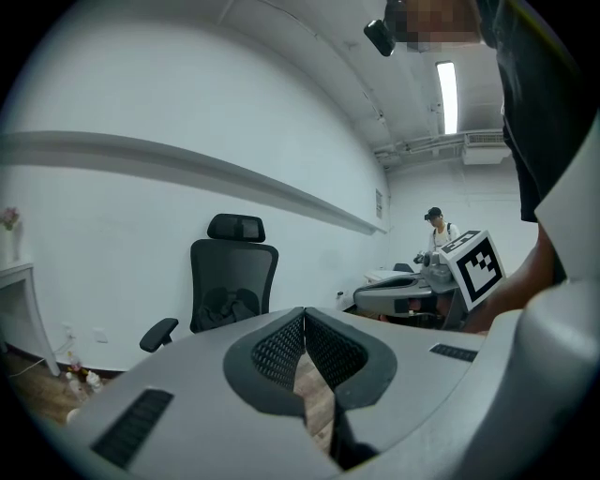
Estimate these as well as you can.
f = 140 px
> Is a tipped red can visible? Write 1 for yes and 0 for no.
0
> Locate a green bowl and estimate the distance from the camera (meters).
No green bowl in this image.
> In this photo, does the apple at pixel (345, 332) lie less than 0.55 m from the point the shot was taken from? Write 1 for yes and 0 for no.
Not in the image.
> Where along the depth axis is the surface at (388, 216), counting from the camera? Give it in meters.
2.84 m.
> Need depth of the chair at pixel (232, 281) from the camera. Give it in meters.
0.74 m.
